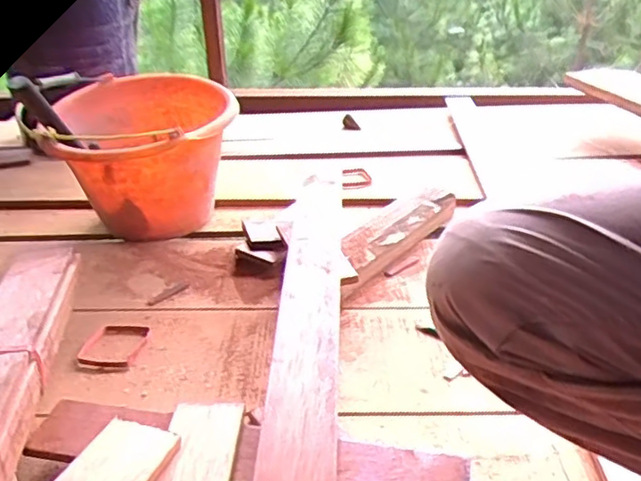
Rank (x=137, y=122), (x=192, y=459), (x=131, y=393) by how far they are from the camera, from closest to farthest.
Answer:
(x=192, y=459), (x=131, y=393), (x=137, y=122)

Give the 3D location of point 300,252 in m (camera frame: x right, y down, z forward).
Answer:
(-0.025, 0.015, 0.786)

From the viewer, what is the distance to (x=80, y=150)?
87.7cm

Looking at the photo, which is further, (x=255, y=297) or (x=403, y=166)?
(x=403, y=166)

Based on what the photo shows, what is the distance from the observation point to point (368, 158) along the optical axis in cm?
131.6

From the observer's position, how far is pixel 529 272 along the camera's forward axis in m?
0.36

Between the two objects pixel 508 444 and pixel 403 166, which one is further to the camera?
pixel 403 166

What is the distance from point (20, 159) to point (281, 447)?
976 mm

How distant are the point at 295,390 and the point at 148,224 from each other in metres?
0.53

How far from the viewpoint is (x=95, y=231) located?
1108 millimetres

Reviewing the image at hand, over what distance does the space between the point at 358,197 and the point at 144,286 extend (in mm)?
444

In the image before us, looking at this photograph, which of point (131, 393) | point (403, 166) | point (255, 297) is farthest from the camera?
point (403, 166)

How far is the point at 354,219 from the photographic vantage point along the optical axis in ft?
3.63

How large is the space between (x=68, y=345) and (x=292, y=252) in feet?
0.98

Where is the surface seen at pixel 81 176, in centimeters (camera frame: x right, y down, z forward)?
(-35.3, -9.4, 92.7)

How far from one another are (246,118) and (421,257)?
2.522 ft

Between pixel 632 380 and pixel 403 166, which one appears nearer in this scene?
pixel 632 380

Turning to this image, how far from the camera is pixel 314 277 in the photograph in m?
0.74

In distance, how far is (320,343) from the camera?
2.063ft

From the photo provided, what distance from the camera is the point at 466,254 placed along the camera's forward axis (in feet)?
1.25

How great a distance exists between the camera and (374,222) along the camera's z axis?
957 mm

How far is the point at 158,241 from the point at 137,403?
0.35m

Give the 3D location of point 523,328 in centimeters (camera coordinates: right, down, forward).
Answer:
(11.8, 5.1, 36.4)
